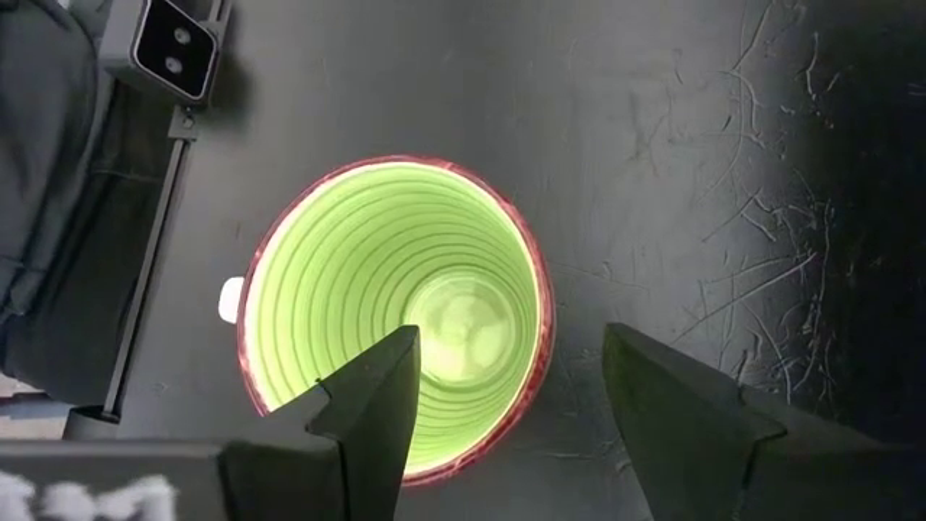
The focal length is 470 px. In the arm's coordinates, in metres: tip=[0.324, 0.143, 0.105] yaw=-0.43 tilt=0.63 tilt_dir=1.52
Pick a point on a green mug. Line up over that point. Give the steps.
Green mug: pixel (400, 246)
Going straight down, the gripper lands at: (554, 353)
Error right in the image ≈ -0.044 m
Error up in the image ≈ 0.035 m
Image right, in the arm's axes = (cos(yaw), sin(yaw)) = (cos(-0.43), sin(-0.43)) = (0.909, -0.417)
Image up, in the arm's axes = (-sin(yaw), cos(yaw)) = (0.417, 0.909)
Move = error right × image right + error up × image up = -0.044 × (0.909, -0.417) + 0.035 × (0.417, 0.909) = (-0.025, 0.050) m
Target = tip + move = (0.324, 0.143) + (-0.025, 0.050) = (0.299, 0.193) m
Length of the move = √((-0.025)² + 0.050²) = 0.056 m
Already lined up (within 0.02 m)? 0.056 ≥ 0.02, so no
